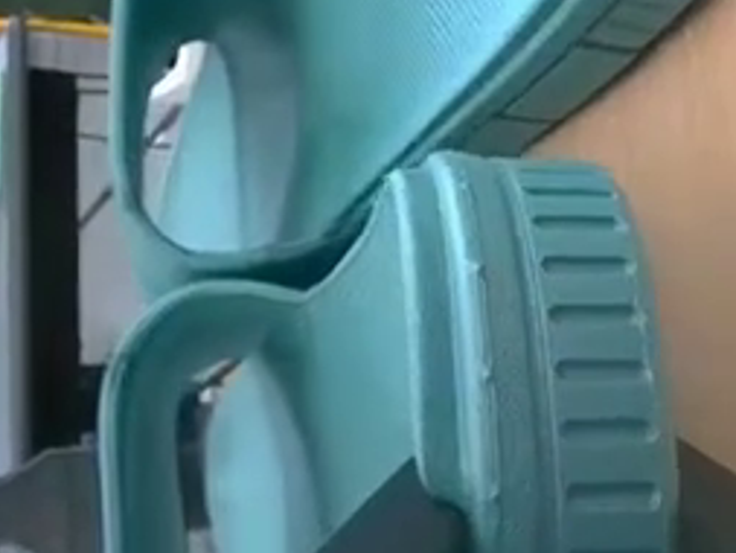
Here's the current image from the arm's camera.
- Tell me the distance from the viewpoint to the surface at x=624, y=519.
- 8.2 centimetres from the camera.
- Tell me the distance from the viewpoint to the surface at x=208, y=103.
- 31.3 centimetres from the camera.
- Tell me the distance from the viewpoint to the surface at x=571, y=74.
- 16.2 centimetres from the camera.
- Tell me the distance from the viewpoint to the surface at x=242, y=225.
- 28.5 centimetres from the camera.
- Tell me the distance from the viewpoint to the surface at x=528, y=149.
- 19.3 centimetres from the camera.
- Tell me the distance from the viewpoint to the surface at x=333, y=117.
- 22.3 centimetres from the camera.
